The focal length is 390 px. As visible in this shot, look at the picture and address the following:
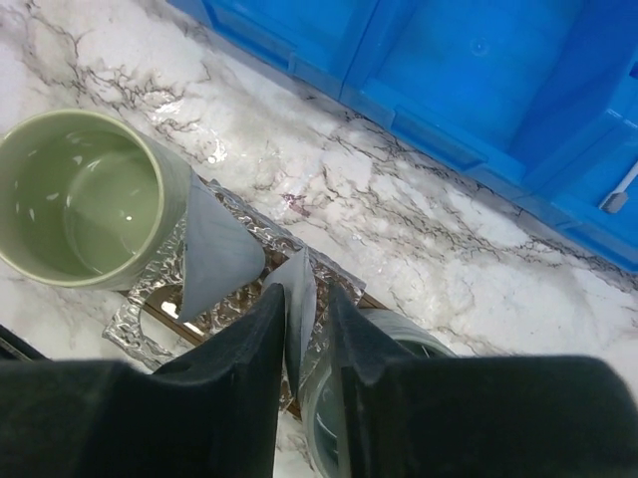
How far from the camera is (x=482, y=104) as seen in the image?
1.071ft

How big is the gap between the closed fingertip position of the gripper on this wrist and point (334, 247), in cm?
16.6

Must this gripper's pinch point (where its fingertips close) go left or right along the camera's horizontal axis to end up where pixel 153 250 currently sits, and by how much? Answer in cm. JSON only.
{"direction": "left", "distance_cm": 8.0}

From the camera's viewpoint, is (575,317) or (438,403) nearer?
(438,403)

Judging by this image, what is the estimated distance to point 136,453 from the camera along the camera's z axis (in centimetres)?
4.3

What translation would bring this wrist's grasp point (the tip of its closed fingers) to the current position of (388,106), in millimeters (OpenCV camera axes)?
(51, -113, 119)

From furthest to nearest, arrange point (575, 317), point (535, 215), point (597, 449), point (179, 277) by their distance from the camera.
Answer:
point (575, 317) → point (535, 215) → point (179, 277) → point (597, 449)

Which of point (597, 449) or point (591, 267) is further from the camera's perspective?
point (591, 267)

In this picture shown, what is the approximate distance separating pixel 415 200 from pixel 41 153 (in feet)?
0.84

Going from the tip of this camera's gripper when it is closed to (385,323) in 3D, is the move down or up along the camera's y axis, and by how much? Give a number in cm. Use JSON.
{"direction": "down", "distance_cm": 2.8}

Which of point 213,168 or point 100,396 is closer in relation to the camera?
point 100,396

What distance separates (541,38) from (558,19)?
2.4cm

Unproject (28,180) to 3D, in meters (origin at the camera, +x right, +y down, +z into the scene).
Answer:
(-0.163, -0.034, 0.214)

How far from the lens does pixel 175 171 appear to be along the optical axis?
0.714 ft

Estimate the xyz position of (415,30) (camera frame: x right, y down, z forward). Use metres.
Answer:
(0.079, -0.179, 0.327)

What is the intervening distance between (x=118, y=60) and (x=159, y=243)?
0.20 m

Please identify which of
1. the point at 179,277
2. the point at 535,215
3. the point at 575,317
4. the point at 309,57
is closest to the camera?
the point at 179,277

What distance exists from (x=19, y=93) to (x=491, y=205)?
39.2cm

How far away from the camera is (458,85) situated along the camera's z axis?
12.84 inches

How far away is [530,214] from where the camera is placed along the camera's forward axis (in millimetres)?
326

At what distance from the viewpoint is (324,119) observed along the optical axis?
32.0 cm

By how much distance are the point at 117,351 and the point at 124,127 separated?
18.4 cm

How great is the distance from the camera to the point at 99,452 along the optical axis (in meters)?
0.04

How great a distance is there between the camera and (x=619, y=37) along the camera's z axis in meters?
0.24

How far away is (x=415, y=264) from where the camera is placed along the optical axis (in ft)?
1.04

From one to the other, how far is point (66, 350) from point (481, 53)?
16.28 inches

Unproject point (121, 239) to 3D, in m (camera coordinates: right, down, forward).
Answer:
(-0.142, -0.002, 0.274)
